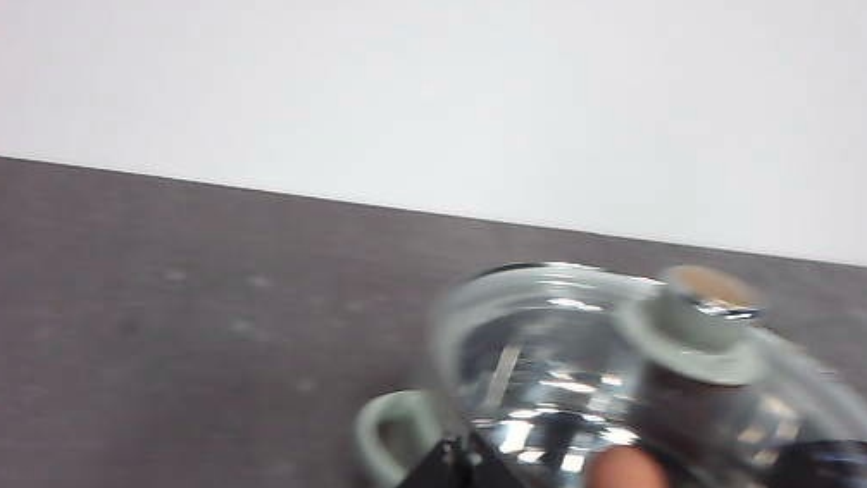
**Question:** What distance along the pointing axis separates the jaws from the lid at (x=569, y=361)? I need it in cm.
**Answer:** 30.2cm

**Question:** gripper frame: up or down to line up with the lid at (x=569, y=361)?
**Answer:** down

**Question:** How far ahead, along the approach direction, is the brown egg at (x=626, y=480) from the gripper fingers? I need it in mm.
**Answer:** 218mm

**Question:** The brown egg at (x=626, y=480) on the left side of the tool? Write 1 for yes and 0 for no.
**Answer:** 0

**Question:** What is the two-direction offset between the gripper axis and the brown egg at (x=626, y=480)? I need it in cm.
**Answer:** right: 8.2cm; down: 14.7cm

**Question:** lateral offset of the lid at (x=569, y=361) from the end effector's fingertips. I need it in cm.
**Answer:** right: 6.4cm

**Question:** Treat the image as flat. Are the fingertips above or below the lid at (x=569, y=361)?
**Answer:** below

